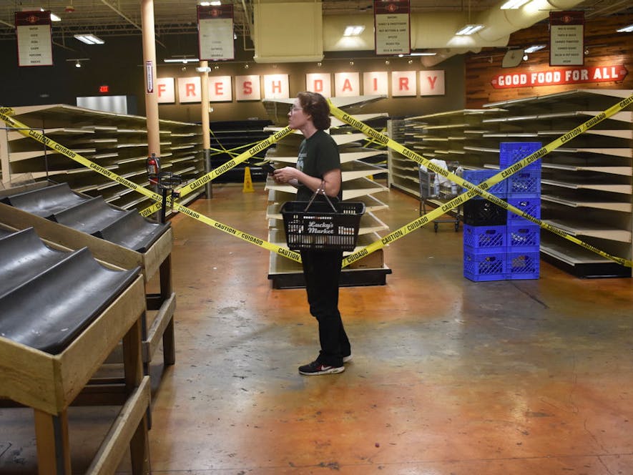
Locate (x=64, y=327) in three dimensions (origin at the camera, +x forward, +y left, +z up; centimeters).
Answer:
(190, 70, -25)

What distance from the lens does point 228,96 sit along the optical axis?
21847 mm

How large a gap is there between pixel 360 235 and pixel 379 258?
290 mm

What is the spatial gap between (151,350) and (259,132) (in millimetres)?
17830

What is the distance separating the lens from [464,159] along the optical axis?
40.2 feet

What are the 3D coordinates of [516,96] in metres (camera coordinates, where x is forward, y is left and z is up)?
(20.06, -5.73, 4.06)

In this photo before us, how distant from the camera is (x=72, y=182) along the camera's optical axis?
7.80m

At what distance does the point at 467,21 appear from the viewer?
15.8m

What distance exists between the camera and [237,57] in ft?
71.1

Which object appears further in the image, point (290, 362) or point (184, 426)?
point (290, 362)

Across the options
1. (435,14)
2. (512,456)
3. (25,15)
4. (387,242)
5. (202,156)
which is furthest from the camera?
(202,156)

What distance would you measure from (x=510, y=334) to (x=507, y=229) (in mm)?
1851

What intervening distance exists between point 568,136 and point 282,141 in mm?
2682

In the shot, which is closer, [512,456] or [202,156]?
[512,456]

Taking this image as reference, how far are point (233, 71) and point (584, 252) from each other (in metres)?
16.6

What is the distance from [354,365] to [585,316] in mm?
2077

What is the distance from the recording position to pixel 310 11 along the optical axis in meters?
13.8

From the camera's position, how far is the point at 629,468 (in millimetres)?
2890

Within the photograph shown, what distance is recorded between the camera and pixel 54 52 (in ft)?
70.8

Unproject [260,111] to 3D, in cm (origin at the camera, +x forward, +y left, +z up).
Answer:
(2193, 177, 398)

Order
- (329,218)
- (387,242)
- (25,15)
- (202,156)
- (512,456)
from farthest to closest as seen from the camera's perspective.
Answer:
1. (202,156)
2. (25,15)
3. (387,242)
4. (329,218)
5. (512,456)

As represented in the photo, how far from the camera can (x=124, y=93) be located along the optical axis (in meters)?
21.8

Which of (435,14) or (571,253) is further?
(435,14)
